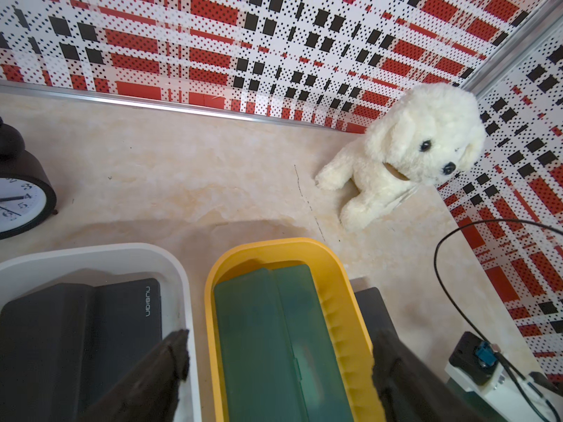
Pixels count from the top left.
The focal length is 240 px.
### I'd like to know which is nearer the camera: pixel (70, 20) or pixel (372, 409). Answer in a sentence.
Pixel (372, 409) is closer to the camera.

### checking depth order, pixel (443, 139) or pixel (416, 320) nearer the camera? Answer in a sentence.
The nearer one is pixel (443, 139).

### From where the camera stands, is pixel (489, 172) or pixel (147, 203) closer? Answer in a sentence.
Pixel (147, 203) is closest.

